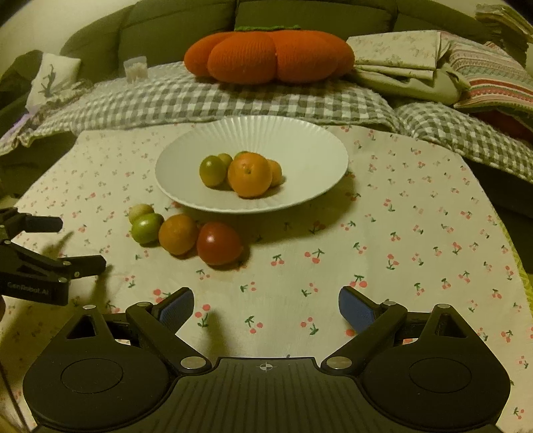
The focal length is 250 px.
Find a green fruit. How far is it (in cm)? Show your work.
Position in the image: (212, 171)
Edge pixels: (200, 178), (225, 164)
Size in the image = √((225 − 200)² + (178 − 164)²) = 29 px
Actual size ≈ 2.9 cm
Distance = focal length × actual size ÷ size in the image = 250 × 2.9 ÷ 29 = 25.0 cm
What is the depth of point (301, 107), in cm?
37.9
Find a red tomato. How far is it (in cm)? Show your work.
Position in the image: (219, 243)
Edge pixels: (196, 244), (243, 244)
Size in the image = 243 − 196 = 47 px
Actual size ≈ 3.8 cm
Distance = focal length × actual size ÷ size in the image = 250 × 3.8 ÷ 47 = 20.2 cm
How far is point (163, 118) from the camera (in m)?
0.412
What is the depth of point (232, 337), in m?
0.158
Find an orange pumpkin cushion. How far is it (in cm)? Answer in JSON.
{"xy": [270, 55], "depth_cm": 34.3}
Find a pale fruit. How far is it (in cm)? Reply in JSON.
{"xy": [141, 211], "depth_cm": 22.5}
